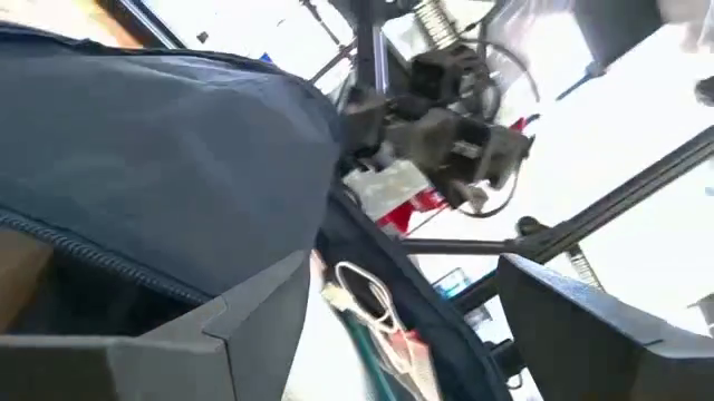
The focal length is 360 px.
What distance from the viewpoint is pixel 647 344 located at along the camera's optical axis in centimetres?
5.6

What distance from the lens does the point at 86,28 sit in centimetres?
34.7

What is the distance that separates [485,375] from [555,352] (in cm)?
37.7

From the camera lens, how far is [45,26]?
0.975 ft

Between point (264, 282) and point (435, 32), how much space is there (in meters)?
0.543

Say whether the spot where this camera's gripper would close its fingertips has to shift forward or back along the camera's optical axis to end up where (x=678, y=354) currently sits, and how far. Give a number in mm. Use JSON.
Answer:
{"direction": "back", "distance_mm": 59}

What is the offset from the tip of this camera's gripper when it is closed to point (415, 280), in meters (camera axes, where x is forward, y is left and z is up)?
(0.299, -0.052, -0.067)

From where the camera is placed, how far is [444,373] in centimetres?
41.1

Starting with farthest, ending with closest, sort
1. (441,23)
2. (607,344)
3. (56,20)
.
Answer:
(441,23) > (56,20) > (607,344)

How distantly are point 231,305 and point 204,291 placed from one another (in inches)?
3.13

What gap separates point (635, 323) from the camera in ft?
0.208

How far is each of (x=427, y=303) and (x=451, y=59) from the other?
276mm

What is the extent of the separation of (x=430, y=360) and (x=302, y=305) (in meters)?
0.347

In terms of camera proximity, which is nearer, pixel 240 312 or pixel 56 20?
pixel 240 312

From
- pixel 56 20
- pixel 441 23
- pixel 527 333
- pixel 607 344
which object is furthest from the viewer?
pixel 441 23

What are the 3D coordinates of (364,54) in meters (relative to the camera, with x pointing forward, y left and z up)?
(0.534, -0.006, 0.223)

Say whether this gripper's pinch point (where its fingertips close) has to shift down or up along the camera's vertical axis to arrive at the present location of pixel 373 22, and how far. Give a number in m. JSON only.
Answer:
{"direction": "up", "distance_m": 0.286}

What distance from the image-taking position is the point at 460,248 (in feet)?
1.945

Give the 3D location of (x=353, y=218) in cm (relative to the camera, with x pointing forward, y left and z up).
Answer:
(41.0, 0.8, -1.7)

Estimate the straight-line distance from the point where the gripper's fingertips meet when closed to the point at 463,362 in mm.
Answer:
355

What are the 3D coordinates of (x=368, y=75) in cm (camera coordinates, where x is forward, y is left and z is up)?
(52.9, -1.2, 18.9)

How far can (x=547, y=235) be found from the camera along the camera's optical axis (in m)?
0.628

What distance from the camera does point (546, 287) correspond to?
0.253 ft

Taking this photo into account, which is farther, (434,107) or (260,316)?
(434,107)

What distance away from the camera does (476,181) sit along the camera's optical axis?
36.8 centimetres

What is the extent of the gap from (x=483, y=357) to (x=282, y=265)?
1.260 feet

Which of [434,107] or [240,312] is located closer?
[240,312]
